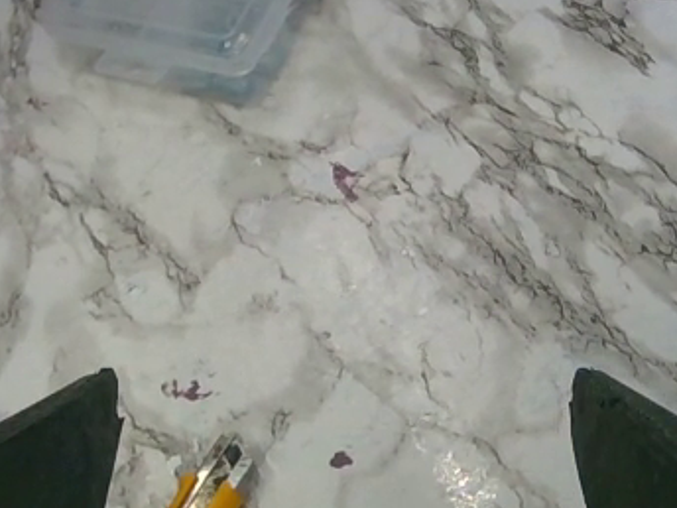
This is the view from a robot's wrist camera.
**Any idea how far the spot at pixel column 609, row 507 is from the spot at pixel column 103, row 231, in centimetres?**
roughly 34.6 cm

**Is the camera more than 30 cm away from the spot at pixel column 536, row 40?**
yes

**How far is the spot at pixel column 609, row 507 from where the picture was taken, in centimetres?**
About 12.1 cm from the camera.

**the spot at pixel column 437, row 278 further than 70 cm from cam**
no

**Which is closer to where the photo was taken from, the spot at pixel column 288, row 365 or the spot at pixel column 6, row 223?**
Should be the spot at pixel column 288, row 365.

